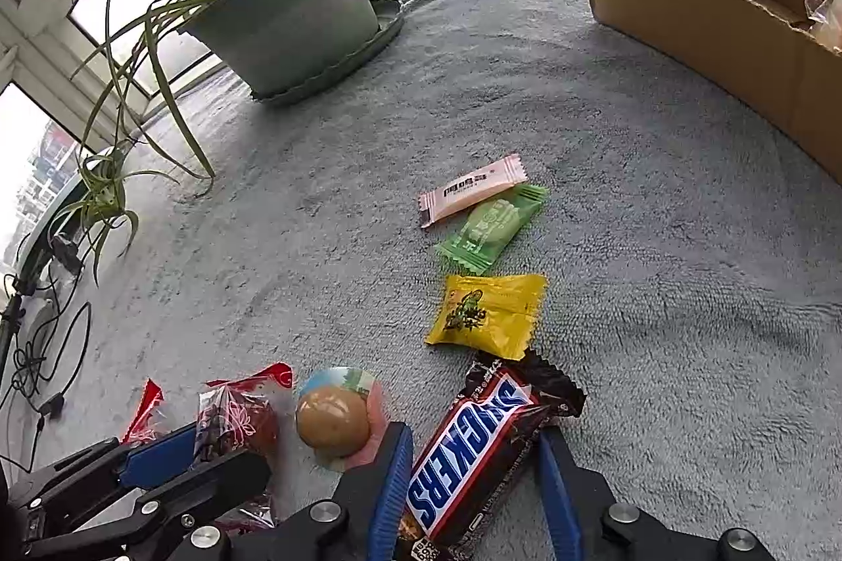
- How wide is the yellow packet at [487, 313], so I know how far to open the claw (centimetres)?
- 2.5 centimetres.
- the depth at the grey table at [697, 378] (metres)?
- 0.115 metres.
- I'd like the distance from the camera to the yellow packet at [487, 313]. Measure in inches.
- 5.1 inches.
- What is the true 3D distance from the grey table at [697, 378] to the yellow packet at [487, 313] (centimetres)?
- 7.2 centimetres.
